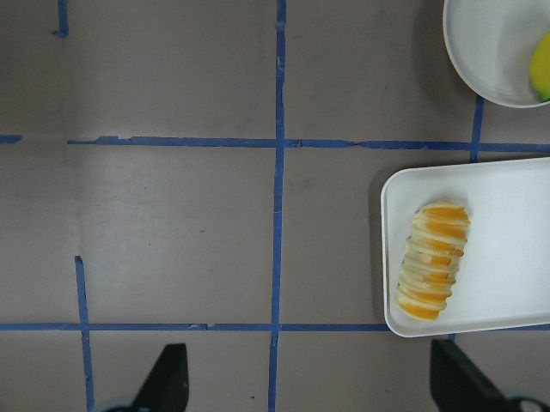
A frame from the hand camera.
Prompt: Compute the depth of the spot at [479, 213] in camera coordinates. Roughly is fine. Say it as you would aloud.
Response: fifty centimetres

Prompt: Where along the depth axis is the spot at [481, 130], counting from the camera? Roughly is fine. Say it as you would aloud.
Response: forty-eight centimetres

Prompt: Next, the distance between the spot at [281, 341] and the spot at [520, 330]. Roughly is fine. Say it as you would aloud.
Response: thirty-two centimetres

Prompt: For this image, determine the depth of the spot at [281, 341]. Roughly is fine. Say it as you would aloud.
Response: fifty-three centimetres

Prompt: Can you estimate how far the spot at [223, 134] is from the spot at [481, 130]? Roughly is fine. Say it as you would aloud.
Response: thirty-one centimetres

